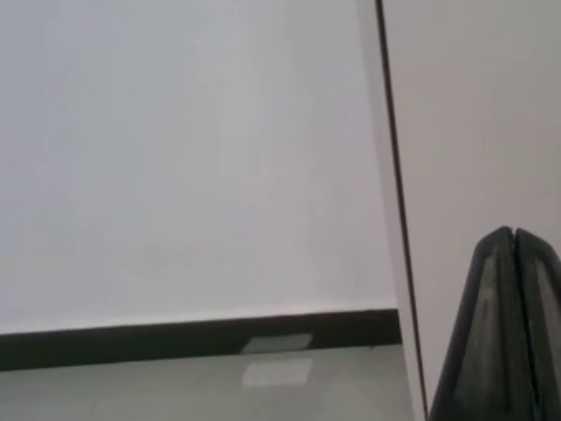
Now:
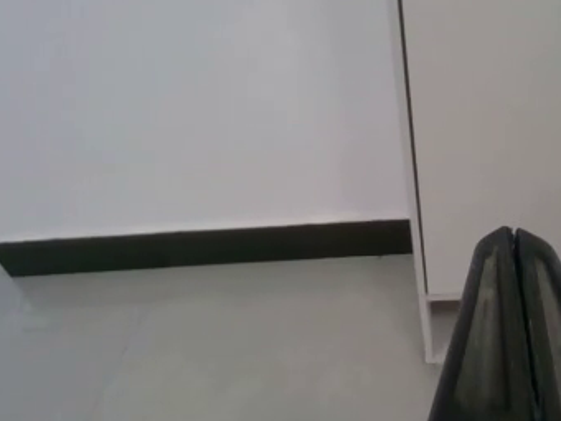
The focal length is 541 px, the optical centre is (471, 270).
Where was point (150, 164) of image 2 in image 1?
[85, 253]
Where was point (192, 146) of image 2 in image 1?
[136, 232]
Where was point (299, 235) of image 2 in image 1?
[274, 328]
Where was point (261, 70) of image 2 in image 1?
[218, 145]
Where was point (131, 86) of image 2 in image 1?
[51, 166]
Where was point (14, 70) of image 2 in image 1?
out of view
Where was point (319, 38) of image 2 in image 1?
[291, 107]
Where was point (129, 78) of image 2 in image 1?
[48, 156]
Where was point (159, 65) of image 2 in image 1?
[85, 140]
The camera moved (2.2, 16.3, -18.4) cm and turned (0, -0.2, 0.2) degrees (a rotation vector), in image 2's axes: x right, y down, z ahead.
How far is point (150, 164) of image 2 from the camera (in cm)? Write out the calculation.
Same point in image 1: (85, 253)
Lens distortion: too large to triangulate
Estimated depth ≈ 93.2 cm
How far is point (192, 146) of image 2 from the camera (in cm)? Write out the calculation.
Same point in image 1: (136, 232)
Lens distortion: small
Corrected for the turn = (136, 232) rotated by (0, 0.2, -0.2) degrees = (138, 233)
Shift in y = 233 - 146 = 87 px
Pixels from centre = 233 - 270 = -37 px
Depth = (focal length * move down - pixels from centre * move ahead) / shift = (541 * 16.3 - (-37) * (-18.4)) / 87 = (8818.3 - 680.8) / 87 = 8137.5 / 87 = 93.5 cm
